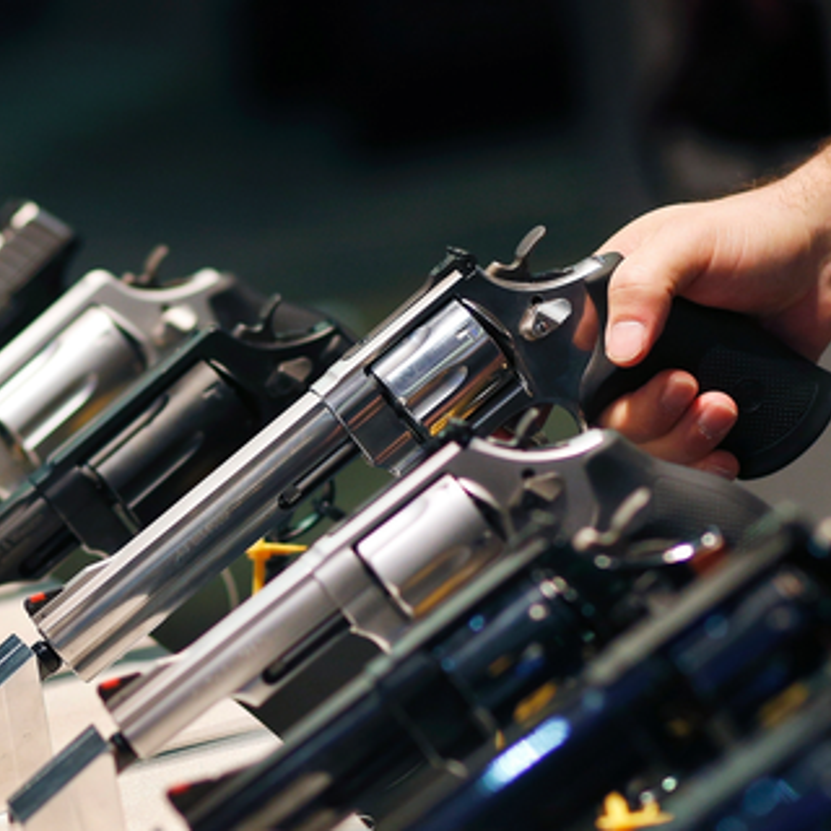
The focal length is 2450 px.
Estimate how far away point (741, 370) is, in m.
0.853
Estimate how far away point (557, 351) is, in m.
0.831
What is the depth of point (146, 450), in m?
0.888
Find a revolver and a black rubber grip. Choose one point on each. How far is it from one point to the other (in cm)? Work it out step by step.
Revolver: at (416, 401), depth ≈ 81.3 cm
Black rubber grip: at (731, 370), depth ≈ 85.5 cm
Gap across the image ≈ 11.3 cm
Depth gap = 85.5 - 81.3 = 4.2 cm
Straight-line distance = √(gap across the image² + depth gap²) = √(11.3² + 4.2²) = 12.1 cm
